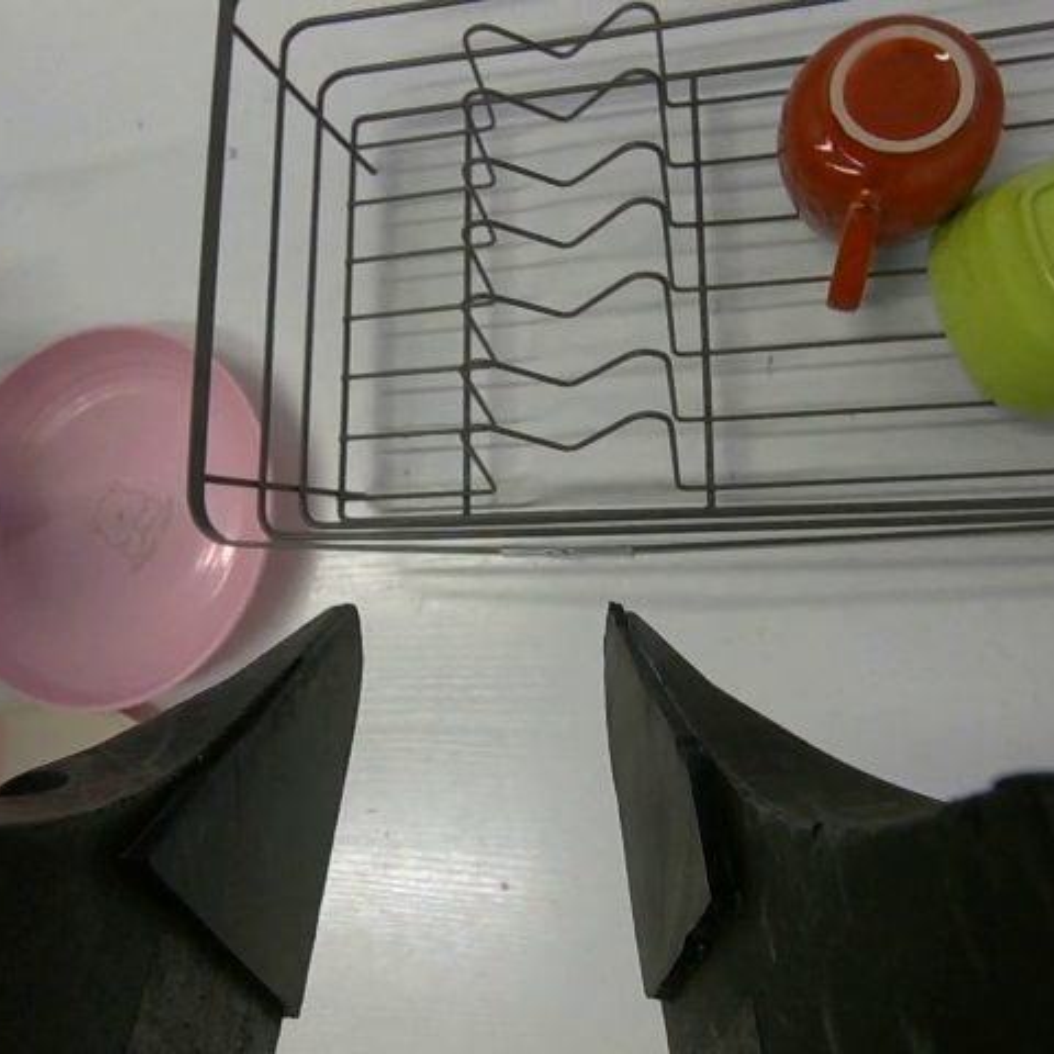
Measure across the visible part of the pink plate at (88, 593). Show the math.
True size ≈ 19.5 cm
Edges: (28, 360), (145, 699)
Size in pixels = √((145 − 28)² + (699 − 360)²) = 359 px
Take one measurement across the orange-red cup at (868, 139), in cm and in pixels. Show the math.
True size ≈ 7.9 cm
Edges: (802, 73), (945, 216)
Size in pixels = √((945 − 802)² + (216 − 73)²) = 202 px
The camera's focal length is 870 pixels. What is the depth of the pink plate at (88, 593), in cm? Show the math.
Depth = focal length × true size ÷ size in pixels = 870 × 19.5 ÷ 359 = 47.3 cm
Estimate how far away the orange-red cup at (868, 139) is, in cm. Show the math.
Depth = focal length × true size ÷ size in pixels = 870 × 7.9 ÷ 202 = 34.0 cm
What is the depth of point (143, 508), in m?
0.458
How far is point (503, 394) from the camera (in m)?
0.421
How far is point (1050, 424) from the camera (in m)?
0.364
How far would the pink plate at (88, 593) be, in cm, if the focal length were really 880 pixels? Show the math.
Depth = focal length × true size ÷ size in pixels = 880 × 19.5 ÷ 359 = 47.8 cm
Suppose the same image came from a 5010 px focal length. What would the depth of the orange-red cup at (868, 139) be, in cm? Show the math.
Depth = focal length × true size ÷ size in pixels = 5010 × 7.9 ÷ 202 = 195.9 cm
